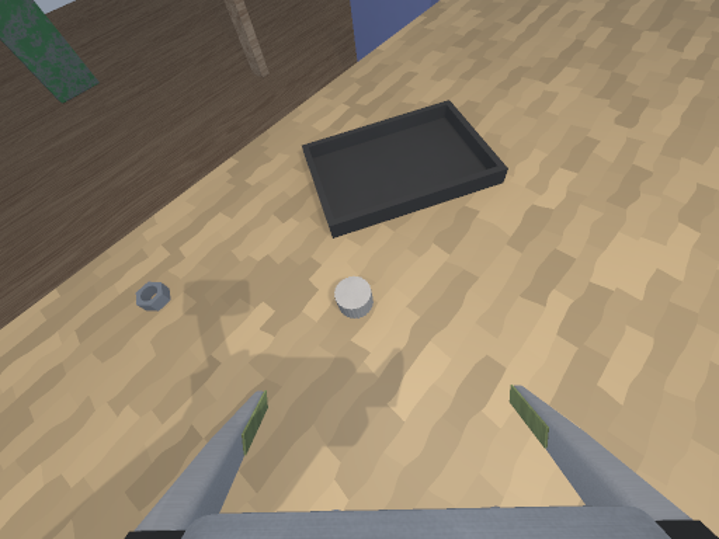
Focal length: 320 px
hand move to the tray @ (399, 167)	right: 3.4 cm / up: 12.7 cm / forward: 26.6 cm
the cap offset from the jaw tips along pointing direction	13.9 cm
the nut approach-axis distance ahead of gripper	18.5 cm
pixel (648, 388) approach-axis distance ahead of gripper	8.4 cm
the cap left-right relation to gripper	left
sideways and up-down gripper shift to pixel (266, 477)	left: 8.1 cm / down: 11.1 cm
